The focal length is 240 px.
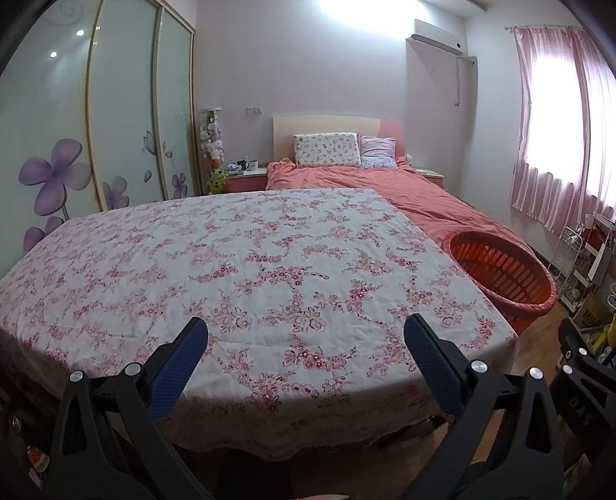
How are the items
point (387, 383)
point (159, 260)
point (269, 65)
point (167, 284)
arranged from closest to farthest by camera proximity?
point (387, 383) < point (167, 284) < point (159, 260) < point (269, 65)

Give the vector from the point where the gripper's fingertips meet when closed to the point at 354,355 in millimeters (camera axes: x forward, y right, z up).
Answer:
(70, 43, -61)

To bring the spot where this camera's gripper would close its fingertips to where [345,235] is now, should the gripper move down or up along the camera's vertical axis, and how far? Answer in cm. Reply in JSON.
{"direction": "up", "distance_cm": 6.2}

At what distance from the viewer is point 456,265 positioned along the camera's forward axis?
326 millimetres

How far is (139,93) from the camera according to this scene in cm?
107.7

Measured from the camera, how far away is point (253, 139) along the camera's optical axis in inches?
92.12

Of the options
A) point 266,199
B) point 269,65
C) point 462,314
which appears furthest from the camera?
point 269,65

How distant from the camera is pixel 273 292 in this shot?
279 mm

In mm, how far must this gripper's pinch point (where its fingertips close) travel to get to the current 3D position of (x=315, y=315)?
122

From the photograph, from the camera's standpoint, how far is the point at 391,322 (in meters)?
0.235

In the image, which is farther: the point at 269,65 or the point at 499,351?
the point at 269,65

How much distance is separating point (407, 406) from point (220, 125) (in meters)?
2.740

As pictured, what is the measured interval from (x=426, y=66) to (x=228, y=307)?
3.332 m

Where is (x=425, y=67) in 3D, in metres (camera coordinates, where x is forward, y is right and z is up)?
(2.007, 1.475, 2.285)

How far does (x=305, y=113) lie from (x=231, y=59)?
1078 millimetres

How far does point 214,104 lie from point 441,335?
9.045 feet

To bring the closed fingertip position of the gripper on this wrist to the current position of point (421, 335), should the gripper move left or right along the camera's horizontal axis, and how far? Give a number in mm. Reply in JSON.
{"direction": "right", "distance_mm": 52}

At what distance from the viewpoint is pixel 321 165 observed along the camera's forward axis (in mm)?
2225

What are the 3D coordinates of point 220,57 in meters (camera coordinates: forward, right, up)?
(1.809, -0.935, 2.098)

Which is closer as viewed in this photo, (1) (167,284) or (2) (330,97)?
(1) (167,284)

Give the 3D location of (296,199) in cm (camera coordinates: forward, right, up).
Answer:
(58.3, -2.6, 12.9)

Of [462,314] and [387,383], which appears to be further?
[462,314]

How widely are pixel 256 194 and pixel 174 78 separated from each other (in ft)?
6.540

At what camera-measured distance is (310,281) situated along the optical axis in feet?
0.980

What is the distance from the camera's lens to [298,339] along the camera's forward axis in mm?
218

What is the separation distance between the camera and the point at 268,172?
2138mm

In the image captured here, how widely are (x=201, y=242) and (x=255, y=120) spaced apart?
2.343m
